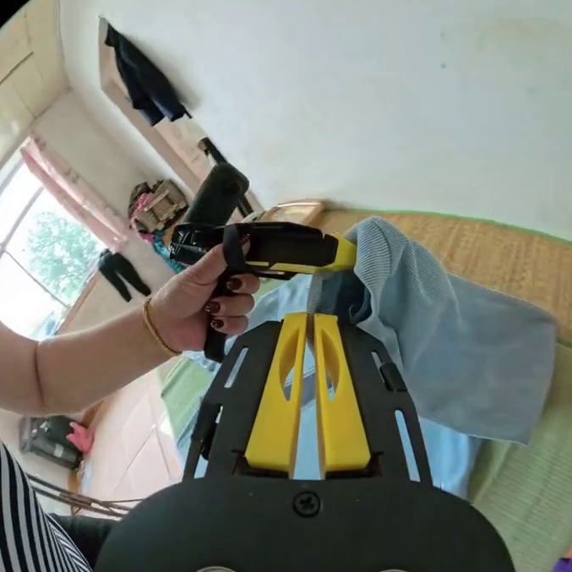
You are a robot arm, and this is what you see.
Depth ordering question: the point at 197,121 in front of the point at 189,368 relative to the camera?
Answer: No
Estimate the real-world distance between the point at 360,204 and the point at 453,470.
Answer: Around 94 cm
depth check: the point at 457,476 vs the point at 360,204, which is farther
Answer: The point at 360,204
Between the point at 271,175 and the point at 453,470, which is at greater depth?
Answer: The point at 271,175
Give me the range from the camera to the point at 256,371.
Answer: Around 8 cm
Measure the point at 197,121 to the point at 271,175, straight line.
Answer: Around 62 cm
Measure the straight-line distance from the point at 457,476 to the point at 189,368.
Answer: Around 93 cm
